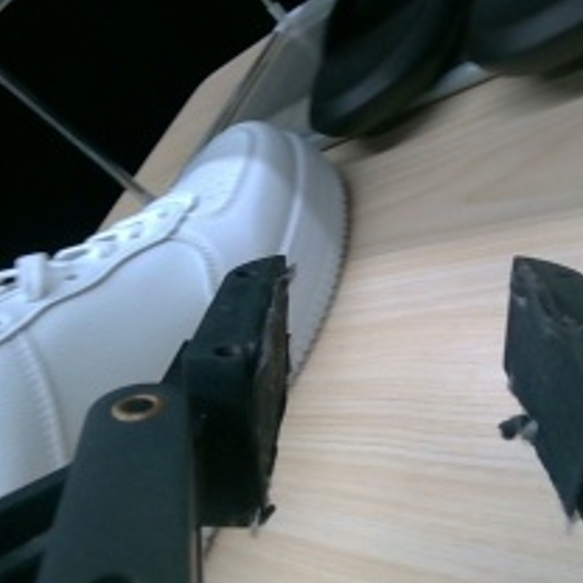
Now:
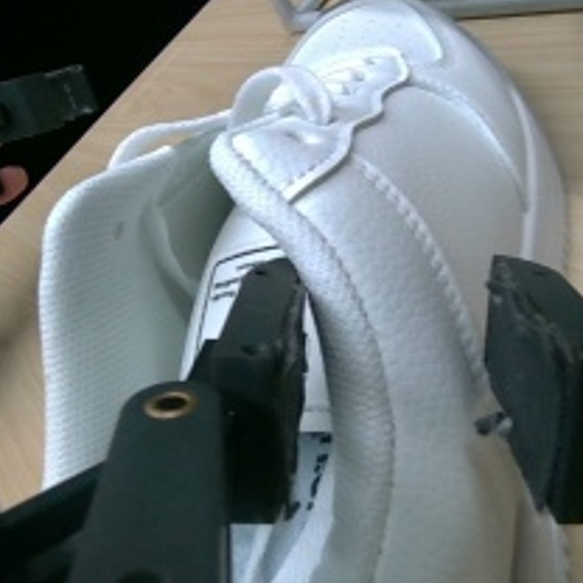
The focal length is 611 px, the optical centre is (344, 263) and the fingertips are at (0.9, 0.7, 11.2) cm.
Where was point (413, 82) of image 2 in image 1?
[173, 237]
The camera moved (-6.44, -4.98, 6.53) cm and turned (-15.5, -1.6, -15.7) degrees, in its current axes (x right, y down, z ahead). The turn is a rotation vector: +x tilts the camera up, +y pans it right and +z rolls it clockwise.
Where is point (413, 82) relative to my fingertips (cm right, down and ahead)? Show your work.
Match in image 1: (173, 237)
Lens distortion: small
Corrected for the turn = (173, 237) rotated by (15.5, 1.6, 15.7) degrees = (219, 21)
Parallax in x = 219 - 413 = -194 px
Pixels from centre = 219 - 344 = -125 px
Depth = (focal length * move right - pixels from centre * move ahead) / parallax = (611 * (-6.44) - (-125) * 6.53) / (-194) = (-3934.84 - (-816.25)) / (-194) = -3118.59 / (-194) = 16.1 cm
Right of the camera = (x - centre x) * depth / focal length = (413 - 344) * 16.1 / 611 = 1.8 cm
Down from the camera = (y - centre y) * depth / focal length = (82 - 263) * 16.1 / 611 = -4.8 cm
Offset = (right, down, depth) - fingertips = (1.8, -4.8, 16.1) - (0.9, 0.7, 11.2) = (0.9, -5.5, 4.9) cm
Would the fingertips close on that exact spot? no
